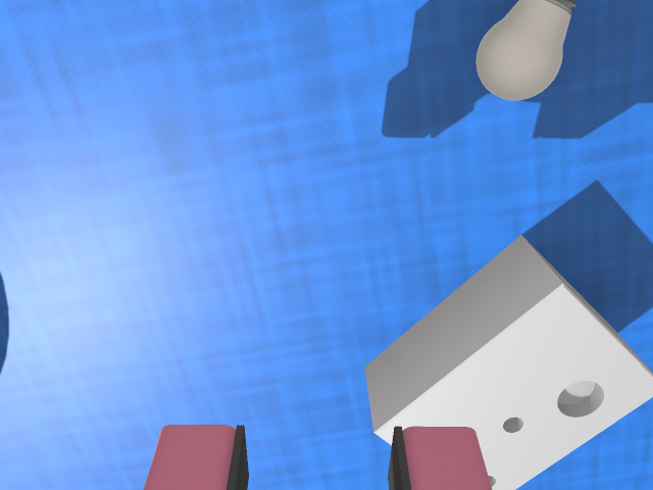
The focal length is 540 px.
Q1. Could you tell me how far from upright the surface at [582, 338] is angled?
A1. around 90 degrees

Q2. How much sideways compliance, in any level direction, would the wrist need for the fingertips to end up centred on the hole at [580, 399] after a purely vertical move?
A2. around 8 cm

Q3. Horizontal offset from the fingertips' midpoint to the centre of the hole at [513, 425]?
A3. around 7 cm

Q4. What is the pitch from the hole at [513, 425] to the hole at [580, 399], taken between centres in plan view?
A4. around 2 cm

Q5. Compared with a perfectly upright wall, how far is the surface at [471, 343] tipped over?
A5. around 0 degrees

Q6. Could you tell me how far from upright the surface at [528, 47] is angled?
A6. around 69 degrees

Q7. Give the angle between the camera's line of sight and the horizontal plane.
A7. around 65 degrees

